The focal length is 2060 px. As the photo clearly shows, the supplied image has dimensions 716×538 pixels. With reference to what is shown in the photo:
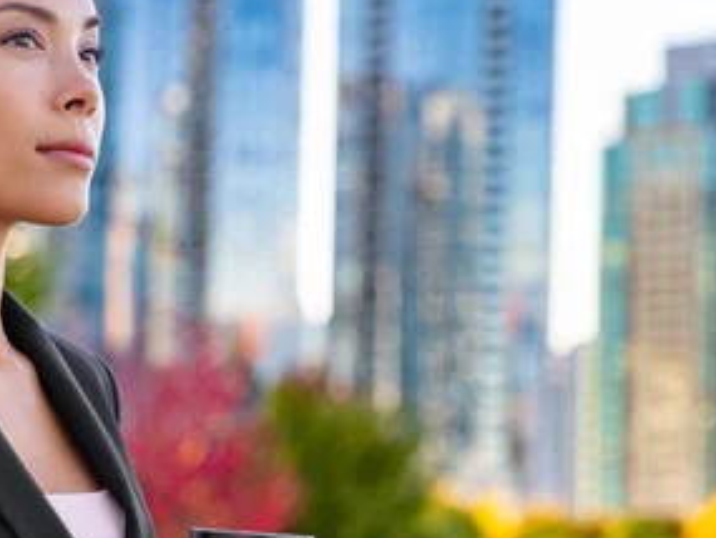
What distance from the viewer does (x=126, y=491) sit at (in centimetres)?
158

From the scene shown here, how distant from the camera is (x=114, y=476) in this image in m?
1.58

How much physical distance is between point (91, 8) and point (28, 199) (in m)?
0.17

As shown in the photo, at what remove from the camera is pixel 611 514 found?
34359mm

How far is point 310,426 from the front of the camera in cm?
1995

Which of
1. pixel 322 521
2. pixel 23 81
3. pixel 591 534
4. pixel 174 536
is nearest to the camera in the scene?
pixel 23 81

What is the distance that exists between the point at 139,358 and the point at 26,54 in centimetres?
1954

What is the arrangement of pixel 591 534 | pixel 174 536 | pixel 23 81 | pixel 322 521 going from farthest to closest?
pixel 591 534 > pixel 322 521 > pixel 174 536 > pixel 23 81

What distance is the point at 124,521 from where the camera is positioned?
5.16 feet

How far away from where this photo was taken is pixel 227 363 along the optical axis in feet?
59.6

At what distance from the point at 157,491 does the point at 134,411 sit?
5.48 ft

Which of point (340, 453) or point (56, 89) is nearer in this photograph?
point (56, 89)

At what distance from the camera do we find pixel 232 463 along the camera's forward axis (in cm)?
1649

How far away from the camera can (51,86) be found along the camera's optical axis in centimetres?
152

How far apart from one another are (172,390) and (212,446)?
2.39 ft

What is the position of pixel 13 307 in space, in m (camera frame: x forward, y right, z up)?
(1.71, -0.29, -0.03)

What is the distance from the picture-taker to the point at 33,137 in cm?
151

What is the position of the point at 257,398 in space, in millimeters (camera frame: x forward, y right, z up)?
(20508, -1004, -1294)

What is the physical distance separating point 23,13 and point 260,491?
50.9 ft

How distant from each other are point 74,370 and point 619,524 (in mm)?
30727

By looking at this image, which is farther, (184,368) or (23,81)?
(184,368)

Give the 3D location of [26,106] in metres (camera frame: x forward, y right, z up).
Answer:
(1.51, -0.24, 0.12)
